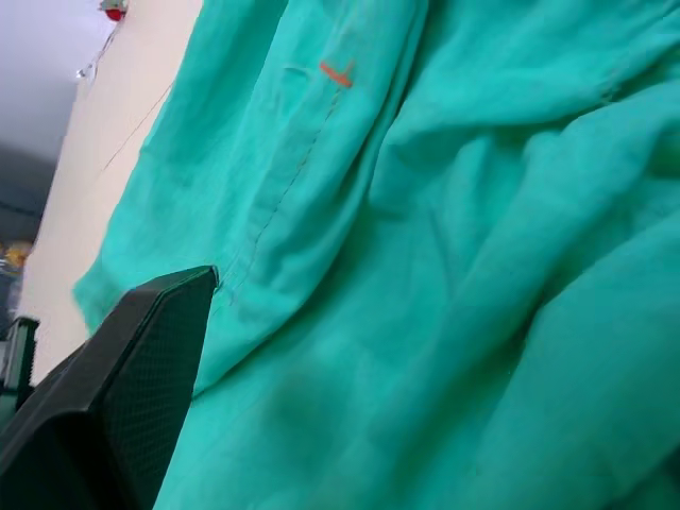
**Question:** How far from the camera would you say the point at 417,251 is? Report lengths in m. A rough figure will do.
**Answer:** 0.10

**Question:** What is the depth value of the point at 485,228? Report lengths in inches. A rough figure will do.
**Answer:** 3

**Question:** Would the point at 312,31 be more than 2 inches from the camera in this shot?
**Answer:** Yes.

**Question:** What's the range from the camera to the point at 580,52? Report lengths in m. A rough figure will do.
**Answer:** 0.08

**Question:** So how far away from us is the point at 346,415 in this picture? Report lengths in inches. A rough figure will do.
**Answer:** 4

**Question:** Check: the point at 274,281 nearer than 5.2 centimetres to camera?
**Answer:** No.

